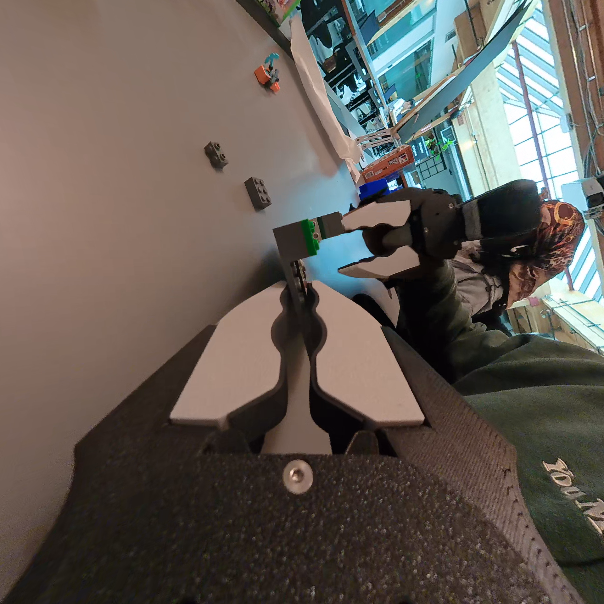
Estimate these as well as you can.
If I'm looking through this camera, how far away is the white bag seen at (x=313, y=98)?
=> 46.8 cm.
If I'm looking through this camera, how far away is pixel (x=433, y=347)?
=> 45.1 cm.
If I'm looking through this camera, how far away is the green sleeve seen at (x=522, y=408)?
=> 26.2 cm.
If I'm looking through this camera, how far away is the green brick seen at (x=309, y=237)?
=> 11.1 cm.
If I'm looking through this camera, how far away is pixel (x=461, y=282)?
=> 108.6 cm.
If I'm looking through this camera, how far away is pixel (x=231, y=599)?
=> 3.6 cm.
